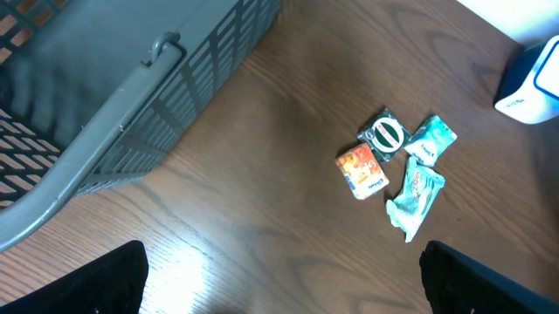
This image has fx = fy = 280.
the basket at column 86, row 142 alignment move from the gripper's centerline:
0.100 m left, 0.015 m up
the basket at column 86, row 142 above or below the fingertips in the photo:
above
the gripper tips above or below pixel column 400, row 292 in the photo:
above
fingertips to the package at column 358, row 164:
0.356 m
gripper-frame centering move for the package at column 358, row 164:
0.117 m right, 0.127 m down
